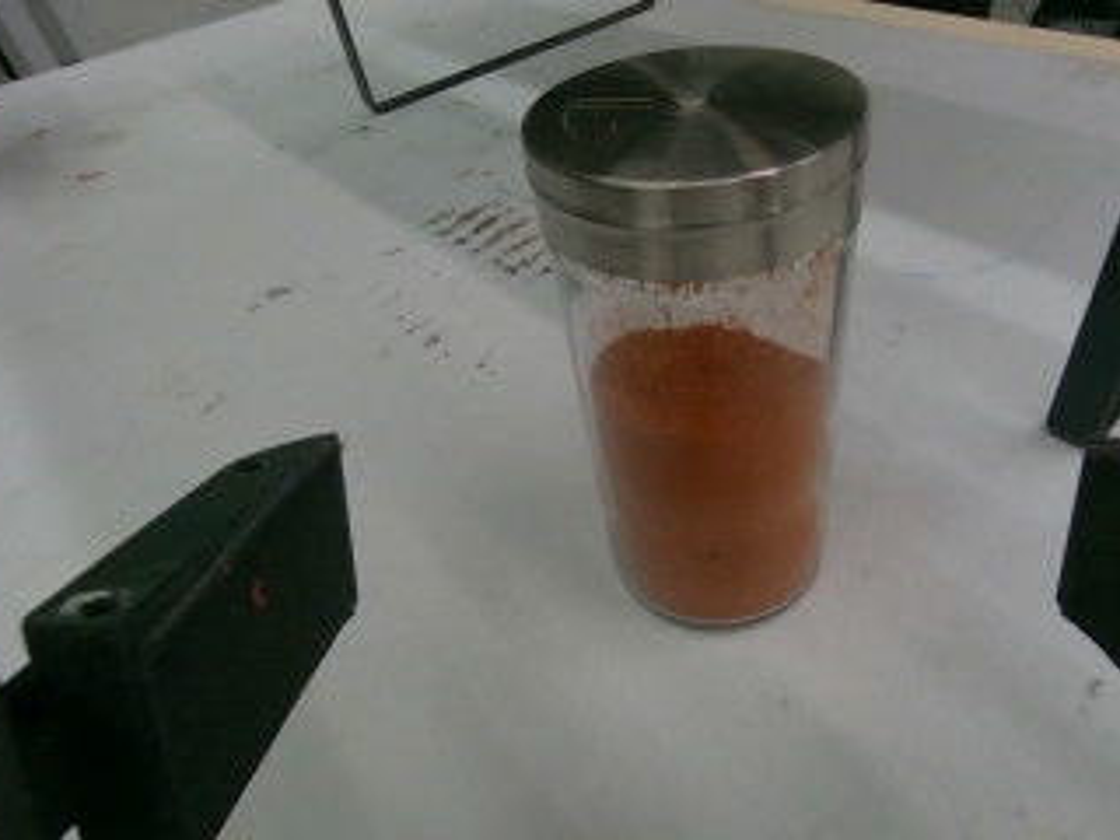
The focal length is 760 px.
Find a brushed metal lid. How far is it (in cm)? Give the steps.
Position in the image: (701, 134)
Endpoints: (527, 151), (865, 122)
Size in pixels = sqrt((865 - 527)^2 + (151 - 122)^2) = 339 px
Actual size: about 4.4 cm
Depth = focal length * actual size / size in pixels = 760 * 4.4 / 339 = 9.9 cm
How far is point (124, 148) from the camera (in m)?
0.398
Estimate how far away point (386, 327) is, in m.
0.250
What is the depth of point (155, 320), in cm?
27.0
